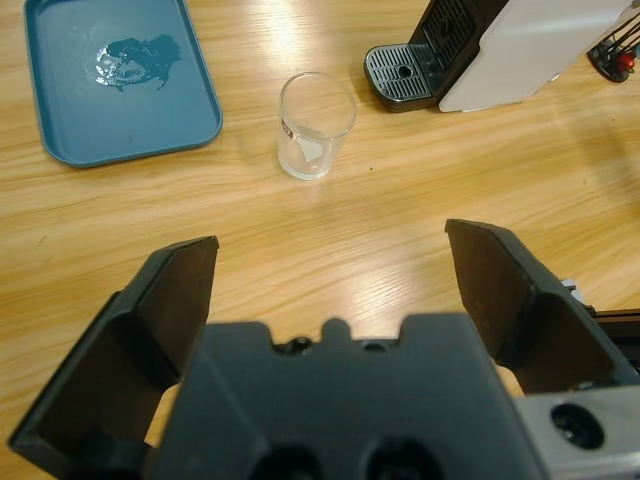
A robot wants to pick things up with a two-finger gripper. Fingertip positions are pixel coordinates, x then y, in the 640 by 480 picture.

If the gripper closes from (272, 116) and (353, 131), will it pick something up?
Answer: Yes

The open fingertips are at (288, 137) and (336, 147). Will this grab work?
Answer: No

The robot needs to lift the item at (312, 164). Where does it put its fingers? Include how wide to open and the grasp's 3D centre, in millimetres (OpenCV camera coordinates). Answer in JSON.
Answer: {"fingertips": [[270, 108], [355, 139]], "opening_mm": 90, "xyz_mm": [-13, -137, 301]}

